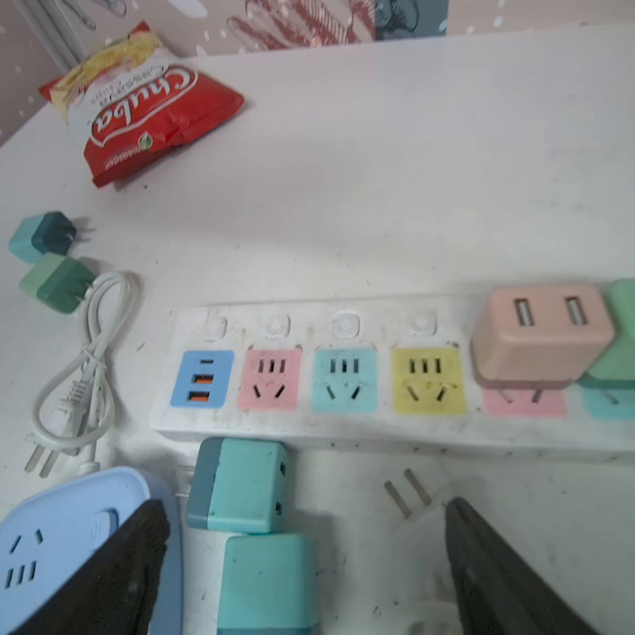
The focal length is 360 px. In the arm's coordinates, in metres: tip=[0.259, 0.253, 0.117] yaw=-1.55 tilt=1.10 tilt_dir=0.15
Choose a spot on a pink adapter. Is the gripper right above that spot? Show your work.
Pink adapter: pixel (540, 329)
Going straight down, the gripper lands at: (354, 544)
Gap right in the image ≈ 0.086 m
Gap up in the image ≈ 0.058 m
Image right, in the arm's axes = (cos(yaw), sin(yaw)) = (cos(-1.55), sin(-1.55)) = (0.021, -1.000)
Image up, in the arm's axes = (-sin(yaw), cos(yaw)) = (1.000, 0.021)
Move = gap right × image right + gap up × image up = 0.086 × (0.021, -1.000) + 0.058 × (1.000, 0.021) = (0.060, -0.085) m
Target = tip + move = (0.259, 0.253) + (0.060, -0.085) = (0.319, 0.168) m
Length of the move = √(0.060² + (-0.085)²) = 0.104 m
Lined up (within 0.02 m)? 0.104 ≥ 0.02, so no
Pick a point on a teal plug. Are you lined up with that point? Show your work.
Teal plug: pixel (265, 582)
Going straight down, the gripper lands at: (354, 544)
Gap right in the image ≈ -0.037 m
Gap up in the image ≈ -0.013 m
Image right, in the arm's axes = (cos(yaw), sin(yaw)) = (cos(-1.55), sin(-1.55)) = (0.021, -1.000)
Image up, in the arm's axes = (-sin(yaw), cos(yaw)) = (1.000, 0.021)
Move = gap right × image right + gap up × image up = -0.037 × (0.021, -1.000) + (-0.013) × (1.000, 0.021) = (-0.014, 0.037) m
Target = tip + move = (0.259, 0.253) + (-0.014, 0.037) = (0.245, 0.290) m
Length of the move = √((-0.014)² + 0.037²) = 0.040 m
Lined up (within 0.02 m)? 0.040 ≥ 0.02, so no
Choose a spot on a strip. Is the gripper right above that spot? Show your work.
Strip: pixel (347, 434)
Going straight down, the gripper lands at: (354, 544)
Gap right in the image ≈ 0.005 m
Gap up in the image ≈ 0.043 m
Image right, in the arm's axes = (cos(yaw), sin(yaw)) = (cos(-1.55), sin(-1.55)) = (0.021, -1.000)
Image up, in the arm's axes = (-sin(yaw), cos(yaw)) = (1.000, 0.021)
Move = gap right × image right + gap up × image up = 0.005 × (0.021, -1.000) + 0.043 × (1.000, 0.021) = (0.043, -0.004) m
Target = tip + move = (0.259, 0.253) + (0.043, -0.004) = (0.302, 0.249) m
Length of the move = √(0.043² + (-0.004)²) = 0.043 m
Lined up (within 0.02 m)? 0.043 ≥ 0.02, so no
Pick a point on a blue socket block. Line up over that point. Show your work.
Blue socket block: pixel (56, 549)
Going straight down, the gripper lands at: (354, 544)
Gap right in the image ≈ -0.146 m
Gap up in the image ≈ 0.000 m
Image right, in the arm's axes = (cos(yaw), sin(yaw)) = (cos(-1.55), sin(-1.55)) = (0.021, -1.000)
Image up, in the arm's axes = (-sin(yaw), cos(yaw)) = (1.000, 0.021)
Move = gap right × image right + gap up × image up = -0.146 × (0.021, -1.000) + 0.000 × (1.000, 0.021) = (-0.003, 0.146) m
Target = tip + move = (0.259, 0.253) + (-0.003, 0.146) = (0.256, 0.399) m
Length of the move = √((-0.003)² + 0.146²) = 0.146 m
Already lined up (within 0.02 m)? 0.146 ≥ 0.02, so no
